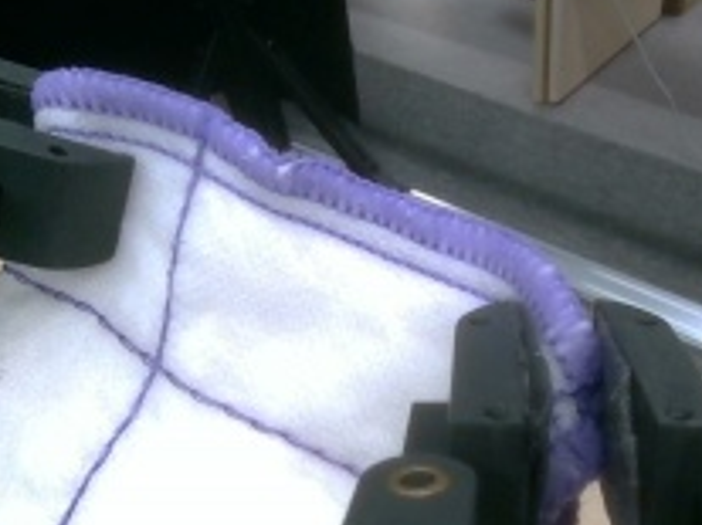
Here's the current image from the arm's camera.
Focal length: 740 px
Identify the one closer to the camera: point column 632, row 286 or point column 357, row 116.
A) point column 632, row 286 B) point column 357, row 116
A

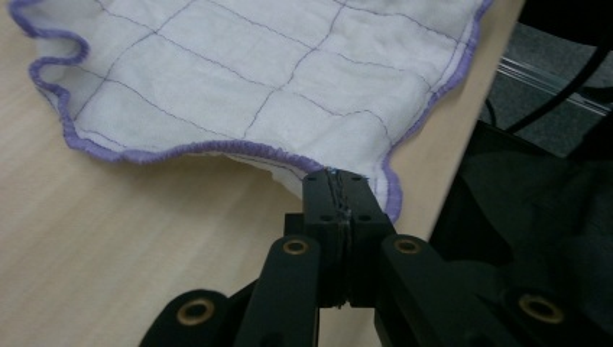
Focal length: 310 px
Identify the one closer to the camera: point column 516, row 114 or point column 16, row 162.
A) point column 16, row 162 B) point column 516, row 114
A

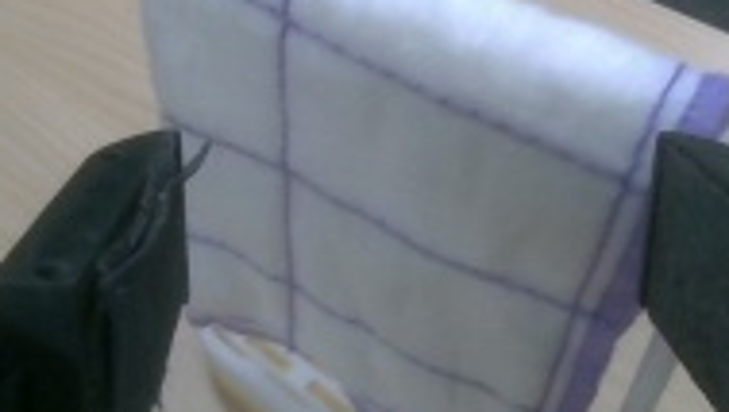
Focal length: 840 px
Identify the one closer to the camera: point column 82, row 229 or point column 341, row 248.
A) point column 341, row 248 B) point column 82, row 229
B

